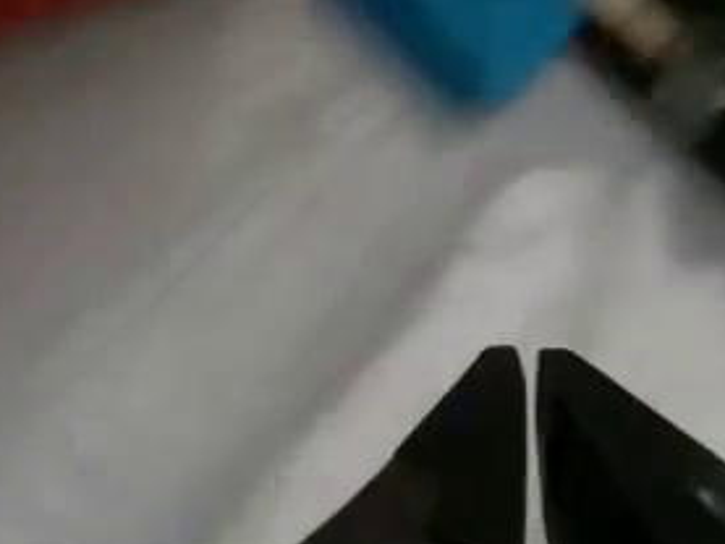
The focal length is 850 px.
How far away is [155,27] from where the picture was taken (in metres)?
0.42

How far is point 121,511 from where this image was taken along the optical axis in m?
0.29

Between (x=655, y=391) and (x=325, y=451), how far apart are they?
21.4 cm

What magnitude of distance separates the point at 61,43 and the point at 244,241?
0.12 m

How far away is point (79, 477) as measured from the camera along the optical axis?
0.29 m

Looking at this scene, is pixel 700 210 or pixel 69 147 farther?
pixel 700 210

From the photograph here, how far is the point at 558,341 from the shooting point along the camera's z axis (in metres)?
0.44

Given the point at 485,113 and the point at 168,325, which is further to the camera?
the point at 485,113

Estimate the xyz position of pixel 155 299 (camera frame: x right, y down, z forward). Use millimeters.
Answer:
(-79, 10, 338)

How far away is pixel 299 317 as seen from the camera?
0.37 metres

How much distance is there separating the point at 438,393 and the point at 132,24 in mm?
228

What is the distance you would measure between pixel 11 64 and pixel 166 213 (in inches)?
3.56

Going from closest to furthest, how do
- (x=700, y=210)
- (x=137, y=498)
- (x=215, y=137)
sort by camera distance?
(x=137, y=498)
(x=215, y=137)
(x=700, y=210)

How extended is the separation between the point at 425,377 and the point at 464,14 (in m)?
0.24

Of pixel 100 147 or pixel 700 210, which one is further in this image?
pixel 700 210

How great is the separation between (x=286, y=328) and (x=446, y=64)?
22.4cm

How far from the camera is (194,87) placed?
41.3 cm

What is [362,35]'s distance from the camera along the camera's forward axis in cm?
50.5

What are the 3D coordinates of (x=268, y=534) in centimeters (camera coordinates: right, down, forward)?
(-3.2, 9.1, 30.2)

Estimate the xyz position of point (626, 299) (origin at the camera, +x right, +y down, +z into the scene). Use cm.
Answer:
(15.7, 1.6, 48.9)

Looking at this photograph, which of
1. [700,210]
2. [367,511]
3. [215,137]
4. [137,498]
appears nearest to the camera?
[367,511]

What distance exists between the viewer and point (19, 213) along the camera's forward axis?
1.085 ft

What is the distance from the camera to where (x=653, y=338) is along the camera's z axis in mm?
480
